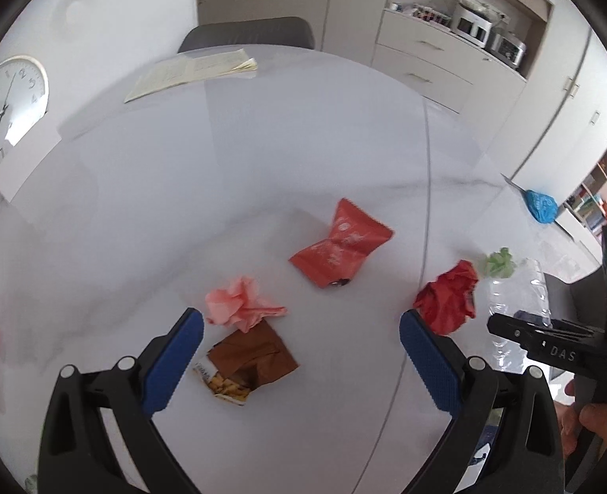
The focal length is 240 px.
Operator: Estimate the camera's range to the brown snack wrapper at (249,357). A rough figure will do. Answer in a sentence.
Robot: That's 0.15m.
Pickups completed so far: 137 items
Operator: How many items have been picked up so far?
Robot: So far, 137 items have been picked up.
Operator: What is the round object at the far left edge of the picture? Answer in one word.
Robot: Clock
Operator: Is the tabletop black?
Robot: No, it is white.
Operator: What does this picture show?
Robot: A gripper with blue pads reaches over a white marbled table scattered with wrappers and crumpled paper, with cabinets in the background.
